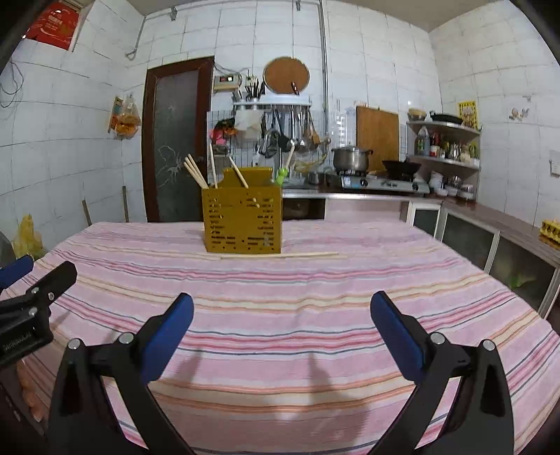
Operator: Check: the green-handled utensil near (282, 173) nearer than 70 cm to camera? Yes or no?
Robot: yes
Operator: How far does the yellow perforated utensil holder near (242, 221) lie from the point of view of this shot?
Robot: 39.9 cm
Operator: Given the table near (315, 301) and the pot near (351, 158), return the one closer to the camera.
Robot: the table
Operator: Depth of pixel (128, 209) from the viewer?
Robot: 166.7 cm
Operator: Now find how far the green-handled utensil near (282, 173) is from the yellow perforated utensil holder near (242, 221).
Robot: 12.5 cm
